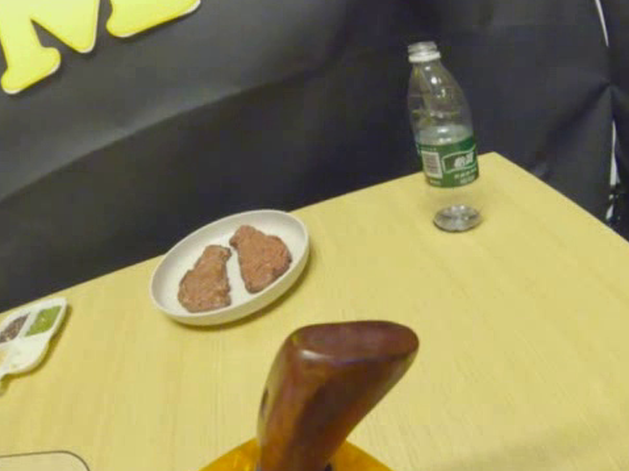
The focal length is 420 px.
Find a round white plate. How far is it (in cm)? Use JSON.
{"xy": [274, 223], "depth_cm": 54.3}
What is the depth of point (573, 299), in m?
0.305
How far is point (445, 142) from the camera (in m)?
0.367
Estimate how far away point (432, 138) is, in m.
0.372
